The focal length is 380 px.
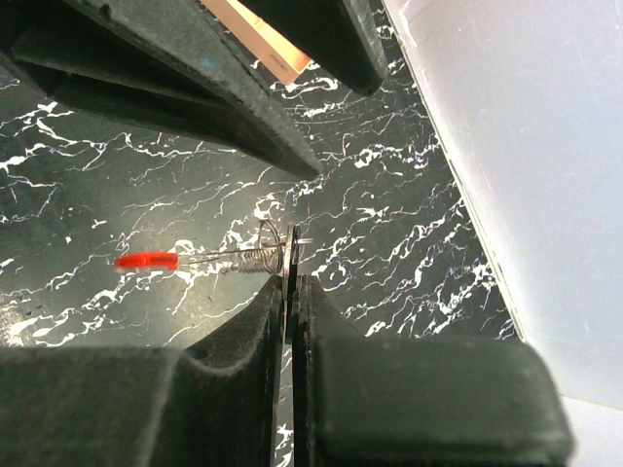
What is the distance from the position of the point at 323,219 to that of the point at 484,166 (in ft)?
1.107

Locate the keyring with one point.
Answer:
(146, 260)

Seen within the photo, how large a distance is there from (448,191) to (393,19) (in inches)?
12.74

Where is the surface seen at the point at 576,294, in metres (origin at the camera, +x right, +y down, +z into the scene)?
(0.464, 0.100, 0.665)

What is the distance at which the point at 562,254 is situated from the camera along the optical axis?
2.154 feet

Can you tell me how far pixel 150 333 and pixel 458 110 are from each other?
2.017ft

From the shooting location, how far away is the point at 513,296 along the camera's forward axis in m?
0.754

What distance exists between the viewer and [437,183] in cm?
69.1

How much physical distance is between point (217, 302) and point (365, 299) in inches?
9.02

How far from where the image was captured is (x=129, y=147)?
0.455m

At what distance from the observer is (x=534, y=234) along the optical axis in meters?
0.678

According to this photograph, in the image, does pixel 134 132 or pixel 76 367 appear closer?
pixel 76 367

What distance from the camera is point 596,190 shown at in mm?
575

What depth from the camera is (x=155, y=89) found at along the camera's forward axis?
9.4 centimetres

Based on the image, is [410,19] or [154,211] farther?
[410,19]

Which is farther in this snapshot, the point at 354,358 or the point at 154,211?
the point at 154,211

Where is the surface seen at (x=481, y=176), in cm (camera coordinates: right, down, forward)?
(31.4, -11.2, 70.7)

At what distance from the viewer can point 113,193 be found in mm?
441
